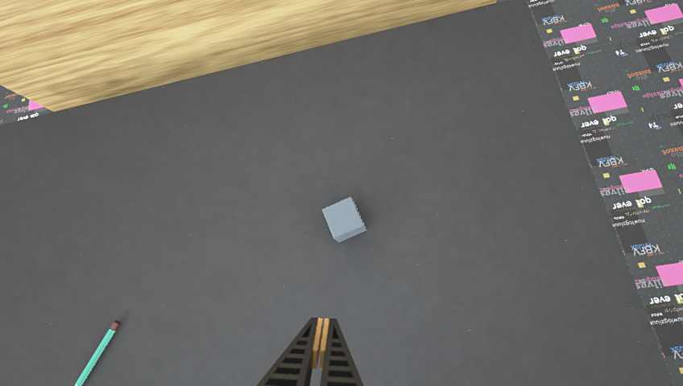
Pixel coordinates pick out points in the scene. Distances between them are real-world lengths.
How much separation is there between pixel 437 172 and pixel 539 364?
0.252 metres

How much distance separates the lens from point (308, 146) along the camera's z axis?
19.82 inches

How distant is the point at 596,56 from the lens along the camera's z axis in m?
1.149

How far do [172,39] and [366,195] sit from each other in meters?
0.455

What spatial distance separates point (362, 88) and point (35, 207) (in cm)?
56.2

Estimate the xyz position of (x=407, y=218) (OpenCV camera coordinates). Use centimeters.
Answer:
(8.7, 3.4, 45.2)

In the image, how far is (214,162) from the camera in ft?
1.717

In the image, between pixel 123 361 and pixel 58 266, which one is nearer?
pixel 123 361

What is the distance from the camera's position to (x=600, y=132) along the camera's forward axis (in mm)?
1082

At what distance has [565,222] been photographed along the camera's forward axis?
418 millimetres

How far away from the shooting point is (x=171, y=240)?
0.501m

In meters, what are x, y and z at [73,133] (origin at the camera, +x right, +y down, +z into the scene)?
(-0.458, -0.101, 0.585)

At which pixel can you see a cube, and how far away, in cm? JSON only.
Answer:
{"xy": [344, 219], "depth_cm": 42.4}

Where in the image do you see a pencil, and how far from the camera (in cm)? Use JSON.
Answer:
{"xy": [97, 353], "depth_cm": 46.6}

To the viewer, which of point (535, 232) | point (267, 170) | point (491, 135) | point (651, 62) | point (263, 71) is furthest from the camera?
point (651, 62)

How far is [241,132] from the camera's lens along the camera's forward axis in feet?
1.737

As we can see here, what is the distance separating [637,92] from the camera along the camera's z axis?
109.5cm

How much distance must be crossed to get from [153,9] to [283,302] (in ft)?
1.644

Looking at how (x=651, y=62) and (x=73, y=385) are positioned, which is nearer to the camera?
(x=73, y=385)
